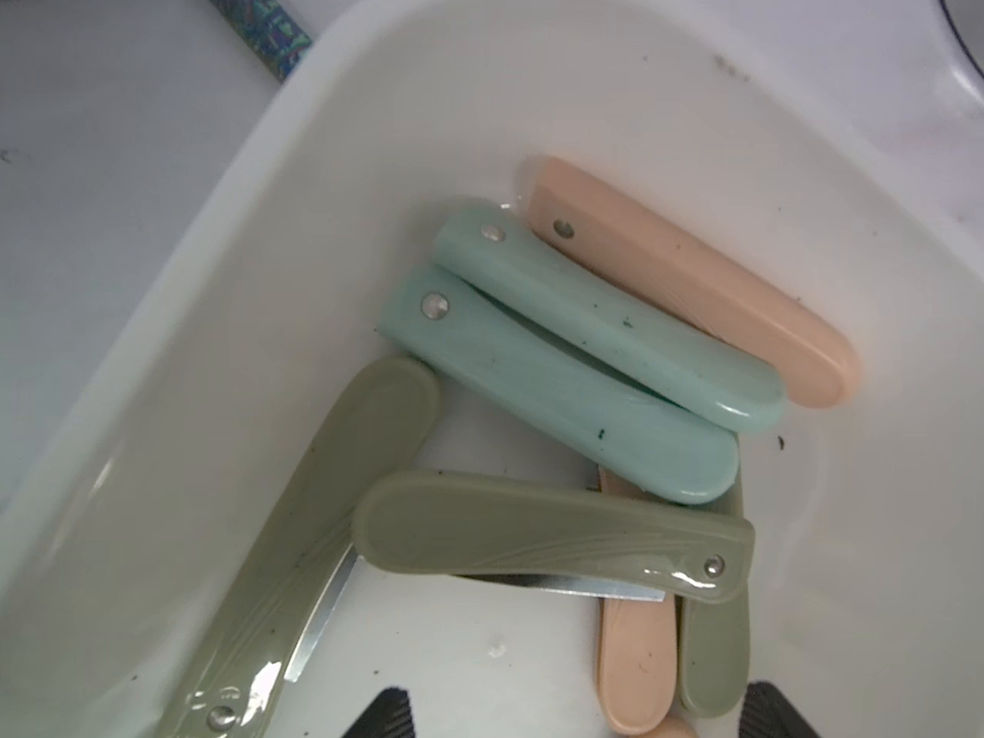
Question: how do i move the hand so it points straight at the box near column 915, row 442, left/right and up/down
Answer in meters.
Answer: right: 0.093 m and up: 0.020 m

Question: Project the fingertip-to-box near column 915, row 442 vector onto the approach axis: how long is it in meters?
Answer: around 0.055 m

